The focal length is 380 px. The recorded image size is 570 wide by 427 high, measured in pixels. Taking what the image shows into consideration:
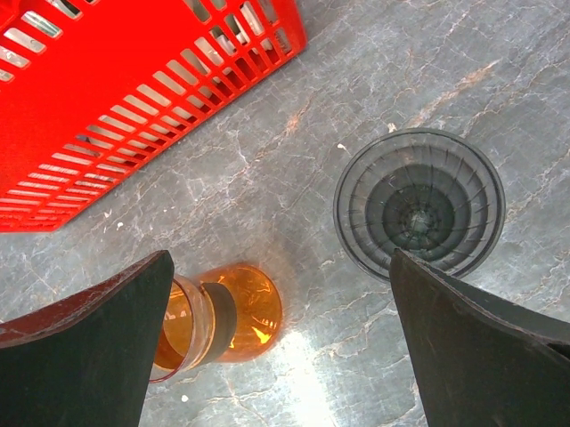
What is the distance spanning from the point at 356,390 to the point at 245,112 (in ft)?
0.938

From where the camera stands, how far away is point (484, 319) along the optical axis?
0.081m

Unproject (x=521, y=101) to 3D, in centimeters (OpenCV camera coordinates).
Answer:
(19.1, -9.0, 30.7)

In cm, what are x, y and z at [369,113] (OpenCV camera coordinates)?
(7.7, -9.2, 35.3)

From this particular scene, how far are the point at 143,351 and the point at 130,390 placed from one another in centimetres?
1.2

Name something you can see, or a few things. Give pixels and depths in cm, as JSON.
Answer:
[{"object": "dark smoky cup", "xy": [419, 203], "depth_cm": 31.0}]

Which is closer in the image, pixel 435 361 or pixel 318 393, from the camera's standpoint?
pixel 435 361

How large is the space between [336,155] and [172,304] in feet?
0.656

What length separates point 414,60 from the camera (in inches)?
13.57

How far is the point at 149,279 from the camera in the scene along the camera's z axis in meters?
0.125

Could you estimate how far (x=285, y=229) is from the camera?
0.364m

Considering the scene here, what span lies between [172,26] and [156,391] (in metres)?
0.340

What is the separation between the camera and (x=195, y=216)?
1.325 ft

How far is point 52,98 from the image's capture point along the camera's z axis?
0.280 m

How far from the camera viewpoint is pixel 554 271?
28.0 centimetres

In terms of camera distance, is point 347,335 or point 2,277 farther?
point 2,277

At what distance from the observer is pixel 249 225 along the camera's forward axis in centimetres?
37.9

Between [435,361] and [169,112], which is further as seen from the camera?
[169,112]
